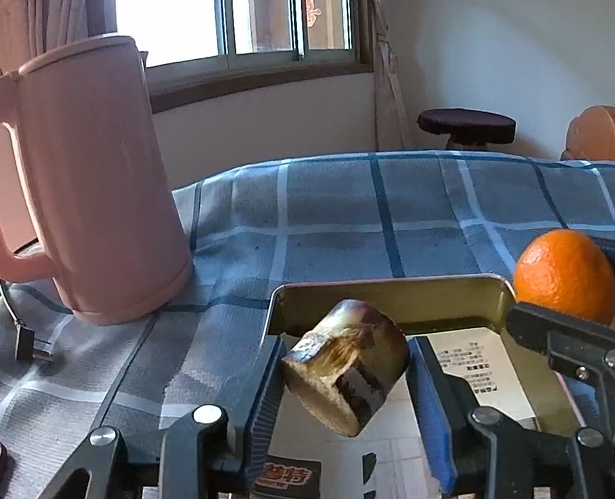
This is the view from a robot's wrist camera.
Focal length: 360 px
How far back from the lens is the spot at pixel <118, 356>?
23.5 cm
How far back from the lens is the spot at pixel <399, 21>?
217.1 cm
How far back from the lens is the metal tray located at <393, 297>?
22.3 cm
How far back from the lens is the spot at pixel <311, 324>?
23.8 cm
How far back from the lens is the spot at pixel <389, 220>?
35.2 cm
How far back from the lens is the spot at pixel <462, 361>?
20.5 cm
